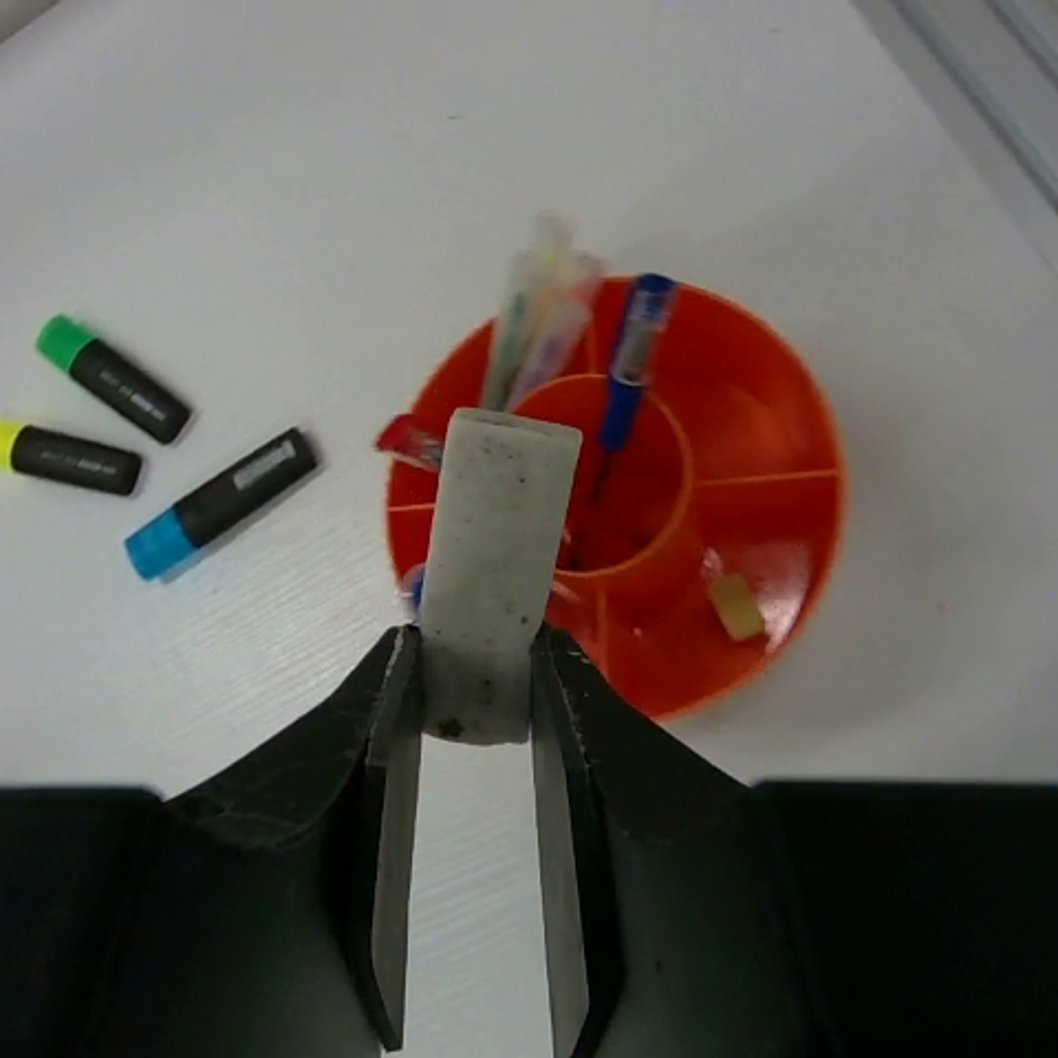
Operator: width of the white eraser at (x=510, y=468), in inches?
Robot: 0.8 in.
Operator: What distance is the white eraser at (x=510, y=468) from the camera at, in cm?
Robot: 13.8 cm.
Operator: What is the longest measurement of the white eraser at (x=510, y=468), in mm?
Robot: 55 mm.
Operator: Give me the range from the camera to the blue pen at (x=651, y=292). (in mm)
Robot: 219 mm.
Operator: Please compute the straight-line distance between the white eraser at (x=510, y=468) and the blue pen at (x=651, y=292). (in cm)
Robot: 10.4 cm.
